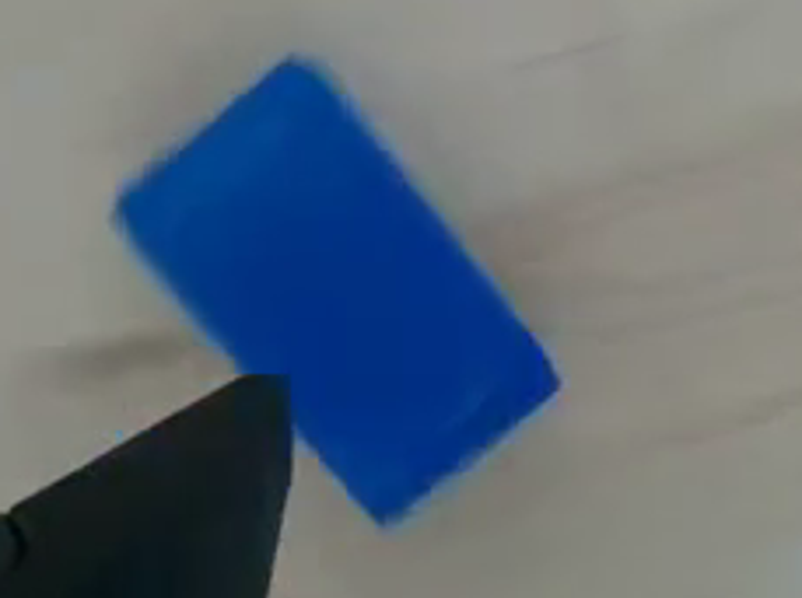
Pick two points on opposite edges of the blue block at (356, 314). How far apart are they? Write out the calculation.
True size: about 6.3 cm
Opposite edges: (204, 127), (473, 458)
Size in the image = sqrt((473 - 204)^2 + (458 - 127)^2) = 427 px
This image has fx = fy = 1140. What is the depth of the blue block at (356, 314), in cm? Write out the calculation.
Distance from the camera = focal length * true size / size in the image = 1140 * 6.3 / 427 = 16.8 cm
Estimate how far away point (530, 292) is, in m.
0.18
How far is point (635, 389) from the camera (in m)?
0.19
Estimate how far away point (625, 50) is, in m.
0.18
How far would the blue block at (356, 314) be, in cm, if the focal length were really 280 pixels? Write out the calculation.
Distance from the camera = focal length * true size / size in the image = 280 * 6.3 / 427 = 4.1 cm
